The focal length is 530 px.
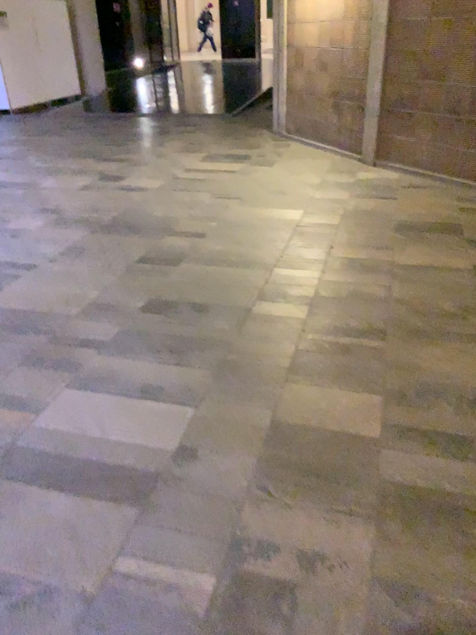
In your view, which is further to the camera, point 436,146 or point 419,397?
point 436,146

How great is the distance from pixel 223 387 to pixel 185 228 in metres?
1.99

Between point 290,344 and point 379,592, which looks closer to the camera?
point 379,592

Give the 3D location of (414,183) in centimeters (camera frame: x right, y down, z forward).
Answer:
(162, -117, 484)

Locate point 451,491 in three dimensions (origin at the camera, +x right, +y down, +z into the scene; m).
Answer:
(0.69, 0.58, 1.68)

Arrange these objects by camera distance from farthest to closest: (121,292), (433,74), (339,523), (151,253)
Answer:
(433,74), (151,253), (121,292), (339,523)

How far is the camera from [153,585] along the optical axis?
1417 millimetres

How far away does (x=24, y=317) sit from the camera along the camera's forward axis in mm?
2795

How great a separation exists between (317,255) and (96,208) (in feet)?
6.79

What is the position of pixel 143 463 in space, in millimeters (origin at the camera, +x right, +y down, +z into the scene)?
(-325, 534, 1837)

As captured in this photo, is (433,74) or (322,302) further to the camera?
(433,74)

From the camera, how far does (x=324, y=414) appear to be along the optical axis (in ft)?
6.66

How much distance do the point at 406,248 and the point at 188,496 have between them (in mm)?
2429

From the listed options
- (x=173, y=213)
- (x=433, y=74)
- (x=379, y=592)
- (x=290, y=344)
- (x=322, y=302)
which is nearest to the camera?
(x=379, y=592)

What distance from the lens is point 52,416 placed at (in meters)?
2.07

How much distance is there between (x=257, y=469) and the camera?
1.79 meters

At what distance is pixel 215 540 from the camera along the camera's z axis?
1.54 metres

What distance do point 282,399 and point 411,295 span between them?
118 cm

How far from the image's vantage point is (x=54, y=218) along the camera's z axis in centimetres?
429

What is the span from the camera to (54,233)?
3969 millimetres

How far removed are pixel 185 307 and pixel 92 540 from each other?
146cm

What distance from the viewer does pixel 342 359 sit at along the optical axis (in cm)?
235

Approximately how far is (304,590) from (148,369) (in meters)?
1.21
